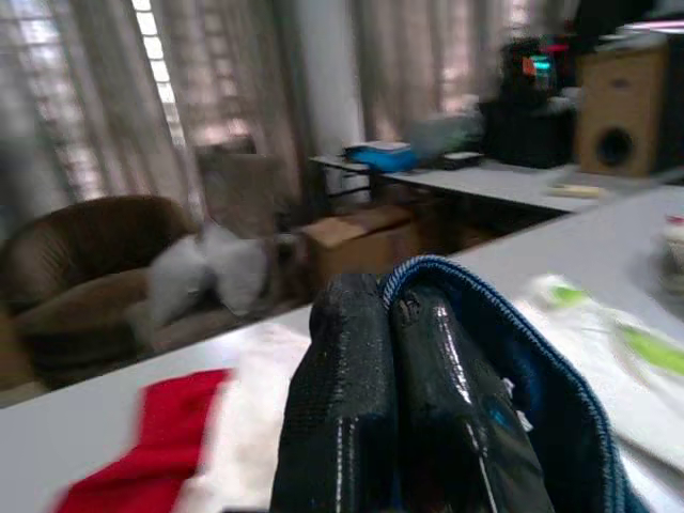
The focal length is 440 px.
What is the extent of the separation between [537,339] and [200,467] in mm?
394

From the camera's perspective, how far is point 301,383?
0.07 meters

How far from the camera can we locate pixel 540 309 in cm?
59.5

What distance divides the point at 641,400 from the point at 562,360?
1.403ft

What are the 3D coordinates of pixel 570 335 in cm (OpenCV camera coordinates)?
(27.3, 9.5, 53.2)

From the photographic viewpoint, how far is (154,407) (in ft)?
1.71

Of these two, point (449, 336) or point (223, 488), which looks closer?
point (449, 336)

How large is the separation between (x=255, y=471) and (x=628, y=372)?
1.286ft

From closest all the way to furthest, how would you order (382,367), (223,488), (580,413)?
(382,367)
(580,413)
(223,488)

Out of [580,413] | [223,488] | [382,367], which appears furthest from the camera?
[223,488]

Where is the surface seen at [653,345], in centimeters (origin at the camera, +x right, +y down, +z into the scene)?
(34.2, 9.8, 48.5)

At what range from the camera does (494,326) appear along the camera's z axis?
10.0 cm

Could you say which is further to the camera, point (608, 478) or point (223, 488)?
point (223, 488)

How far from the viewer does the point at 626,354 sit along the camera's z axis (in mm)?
483

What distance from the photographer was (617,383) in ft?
1.49

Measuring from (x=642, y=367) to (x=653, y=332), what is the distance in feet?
0.20

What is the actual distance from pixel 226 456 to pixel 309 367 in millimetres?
391

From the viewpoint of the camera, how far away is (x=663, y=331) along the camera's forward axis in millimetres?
526

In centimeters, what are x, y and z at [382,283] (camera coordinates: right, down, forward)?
(0.7, 0.5, 8.8)

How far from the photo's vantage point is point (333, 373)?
0.06m

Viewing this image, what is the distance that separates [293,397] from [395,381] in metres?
0.01

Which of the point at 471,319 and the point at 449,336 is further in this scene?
the point at 471,319

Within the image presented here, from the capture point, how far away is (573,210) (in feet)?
3.19
